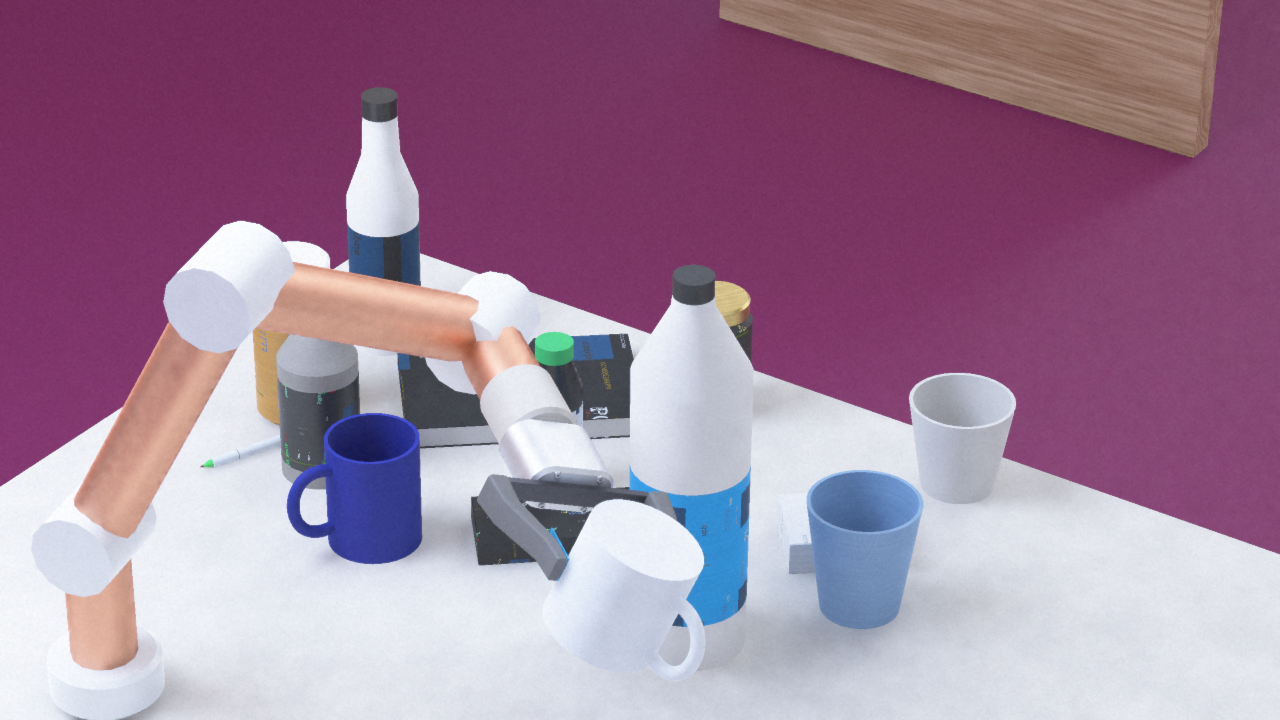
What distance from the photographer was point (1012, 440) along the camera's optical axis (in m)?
4.023

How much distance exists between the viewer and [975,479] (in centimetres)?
275.8

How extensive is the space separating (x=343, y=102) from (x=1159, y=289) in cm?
115.4

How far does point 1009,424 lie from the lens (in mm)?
2748

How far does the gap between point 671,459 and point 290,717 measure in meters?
0.335

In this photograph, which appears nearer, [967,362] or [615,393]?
[615,393]

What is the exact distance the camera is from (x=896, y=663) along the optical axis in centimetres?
258.9

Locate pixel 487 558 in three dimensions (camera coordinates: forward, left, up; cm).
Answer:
(268.9, 11.7, -15.3)

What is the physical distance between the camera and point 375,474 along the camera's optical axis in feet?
8.697

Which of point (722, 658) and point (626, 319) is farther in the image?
point (626, 319)

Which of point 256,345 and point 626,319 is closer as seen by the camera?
point 256,345

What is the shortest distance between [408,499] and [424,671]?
0.162 metres

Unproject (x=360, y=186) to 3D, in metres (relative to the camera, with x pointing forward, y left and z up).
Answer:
(2.890, 0.231, 0.143)

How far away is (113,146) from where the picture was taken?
4.624 metres

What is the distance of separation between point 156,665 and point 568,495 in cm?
35.5

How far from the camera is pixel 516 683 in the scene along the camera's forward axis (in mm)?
2563

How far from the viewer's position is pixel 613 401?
9.394ft

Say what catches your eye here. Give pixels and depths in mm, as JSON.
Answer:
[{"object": "bottle", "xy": [382, 201], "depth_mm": 2887}]
